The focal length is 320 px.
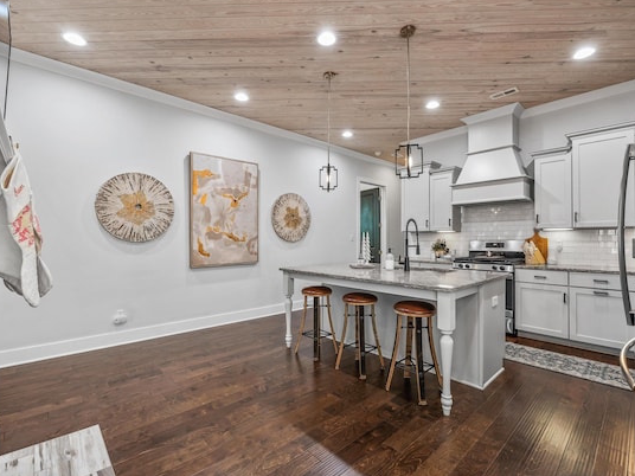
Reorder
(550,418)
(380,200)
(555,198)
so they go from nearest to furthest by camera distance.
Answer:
(550,418), (555,198), (380,200)

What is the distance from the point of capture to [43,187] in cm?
315

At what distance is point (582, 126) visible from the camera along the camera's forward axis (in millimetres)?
3864

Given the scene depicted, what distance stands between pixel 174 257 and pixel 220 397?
2077 mm

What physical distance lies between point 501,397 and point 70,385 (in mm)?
3388

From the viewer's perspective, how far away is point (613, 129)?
3.37 metres

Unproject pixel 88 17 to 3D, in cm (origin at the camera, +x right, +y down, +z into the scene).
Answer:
(-174, -168, 250)

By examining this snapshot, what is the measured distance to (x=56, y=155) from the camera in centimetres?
322

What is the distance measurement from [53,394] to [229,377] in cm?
128

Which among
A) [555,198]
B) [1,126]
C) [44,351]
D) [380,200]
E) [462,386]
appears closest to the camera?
[1,126]

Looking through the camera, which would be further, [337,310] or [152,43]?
[337,310]

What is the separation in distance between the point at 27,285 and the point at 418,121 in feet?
15.7

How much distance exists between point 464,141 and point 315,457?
4850 mm

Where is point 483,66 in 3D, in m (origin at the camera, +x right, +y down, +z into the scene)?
(1.66, -1.70, 3.15)

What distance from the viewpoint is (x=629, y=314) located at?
4.71 feet

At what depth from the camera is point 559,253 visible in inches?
156

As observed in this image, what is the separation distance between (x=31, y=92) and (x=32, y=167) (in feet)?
2.28

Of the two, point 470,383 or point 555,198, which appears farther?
point 555,198

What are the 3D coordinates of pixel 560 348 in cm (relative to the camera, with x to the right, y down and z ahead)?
(263, 120, 339)

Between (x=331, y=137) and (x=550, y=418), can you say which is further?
(x=331, y=137)

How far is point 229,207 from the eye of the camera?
4407 millimetres

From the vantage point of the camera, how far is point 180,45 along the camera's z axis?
2864 mm

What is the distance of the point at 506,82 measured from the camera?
11.4 feet
